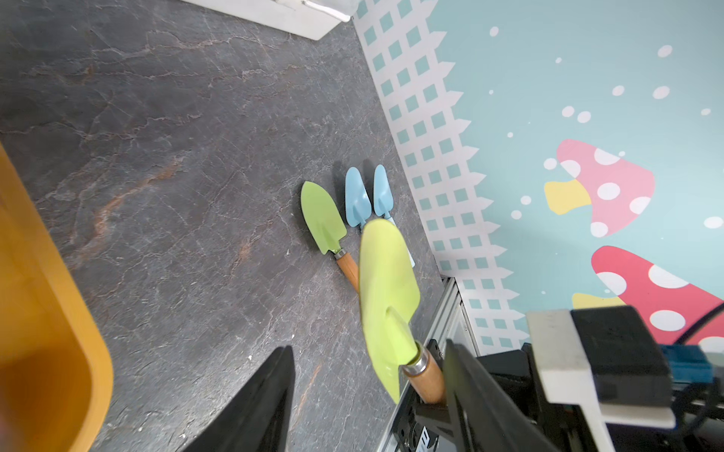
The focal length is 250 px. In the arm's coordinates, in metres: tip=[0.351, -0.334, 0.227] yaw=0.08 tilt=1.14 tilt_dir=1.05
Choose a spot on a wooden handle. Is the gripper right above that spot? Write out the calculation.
Wooden handle: pixel (345, 262)
Going straight down, the gripper lands at: (178, 342)
Error right in the picture: about 0.183 m
Error up in the picture: about 0.094 m
Picture right, in the arm's axes = (cos(yaw), sin(yaw)) = (cos(0.08), sin(0.08)) = (0.997, 0.080)
Picture up, in the arm's axes = (-sin(yaw), cos(yaw)) = (-0.080, 0.997)
Move = error right * picture right + error up * picture up = 0.183 * (0.997, 0.080) + 0.094 * (-0.080, 0.997) = (0.175, 0.108) m
Goal = tip + move = (0.351, -0.334) + (0.175, 0.108) = (0.526, -0.226) m
Distance to move = sqrt(0.175^2 + 0.108^2) = 0.206 m
Lined up (within 0.02 m)? 0.206 >= 0.02, so no
